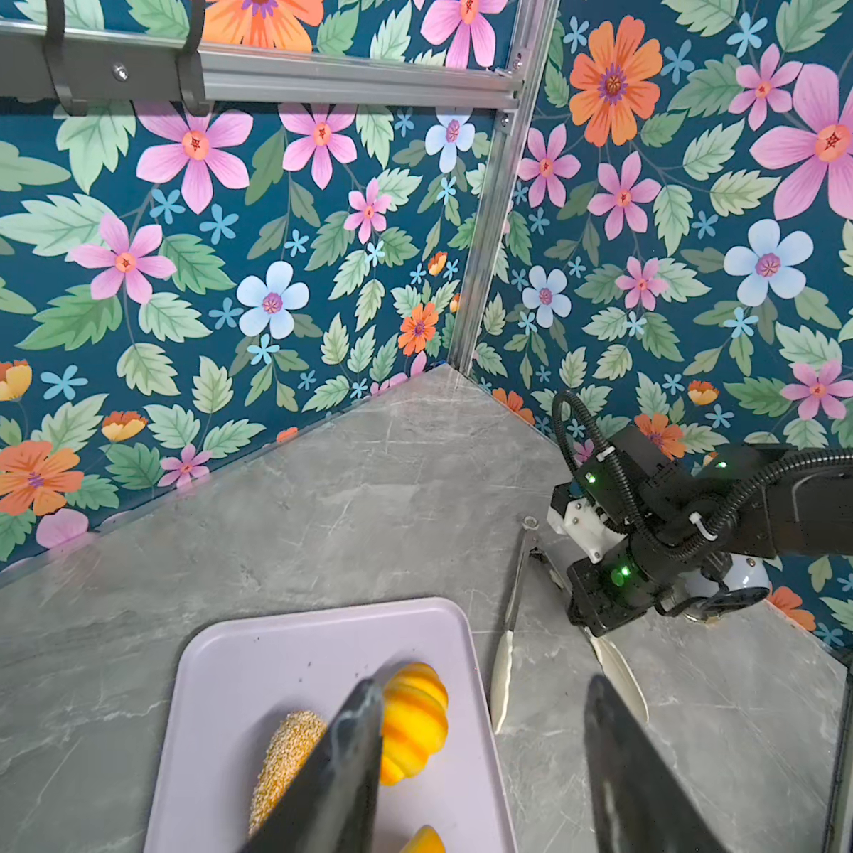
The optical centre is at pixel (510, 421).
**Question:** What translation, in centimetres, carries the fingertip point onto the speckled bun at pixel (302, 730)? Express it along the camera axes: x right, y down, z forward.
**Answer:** (-14.5, 17.2, 28.6)

